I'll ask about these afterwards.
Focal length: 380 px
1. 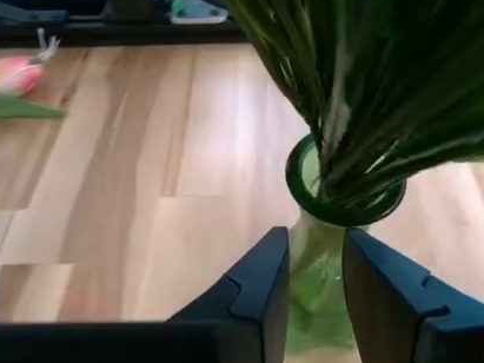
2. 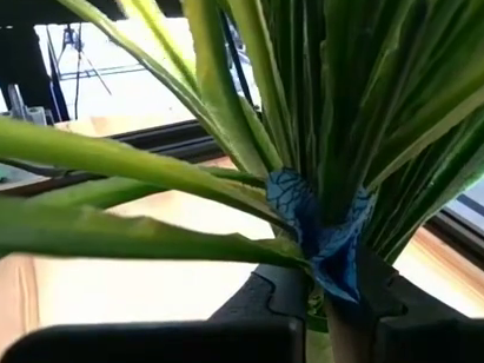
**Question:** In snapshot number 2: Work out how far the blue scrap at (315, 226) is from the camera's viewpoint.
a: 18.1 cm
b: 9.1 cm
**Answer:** b

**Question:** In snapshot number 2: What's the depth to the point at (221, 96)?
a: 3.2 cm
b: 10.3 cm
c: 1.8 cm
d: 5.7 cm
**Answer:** b

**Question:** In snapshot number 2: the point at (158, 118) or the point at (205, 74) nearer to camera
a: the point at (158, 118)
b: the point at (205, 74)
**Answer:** b

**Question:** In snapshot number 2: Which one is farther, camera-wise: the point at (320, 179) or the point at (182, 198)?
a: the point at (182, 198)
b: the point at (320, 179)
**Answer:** a

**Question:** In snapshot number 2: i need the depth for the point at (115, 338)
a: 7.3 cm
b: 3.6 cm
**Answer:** b

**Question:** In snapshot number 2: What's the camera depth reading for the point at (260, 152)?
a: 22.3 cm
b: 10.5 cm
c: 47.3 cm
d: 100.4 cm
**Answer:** b

